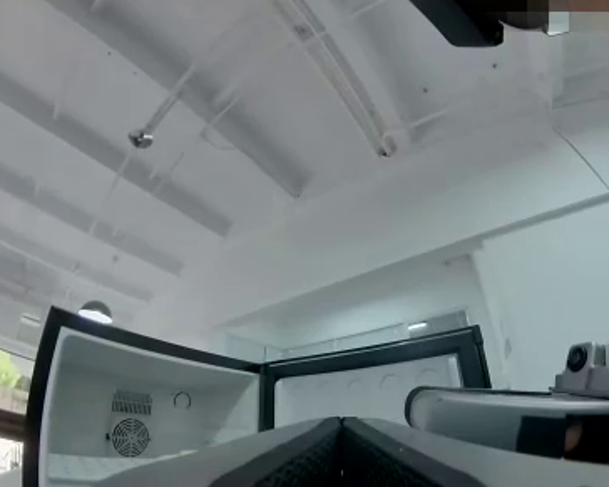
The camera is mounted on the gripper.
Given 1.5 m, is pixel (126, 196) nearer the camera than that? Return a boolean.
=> False
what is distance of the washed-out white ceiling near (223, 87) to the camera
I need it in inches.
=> 101.1 in
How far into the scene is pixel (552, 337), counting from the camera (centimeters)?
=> 134.3 cm
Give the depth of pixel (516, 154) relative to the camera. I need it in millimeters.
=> 2054 mm
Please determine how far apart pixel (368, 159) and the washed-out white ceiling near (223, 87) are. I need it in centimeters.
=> 188.5 cm
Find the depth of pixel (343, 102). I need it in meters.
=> 2.452 m
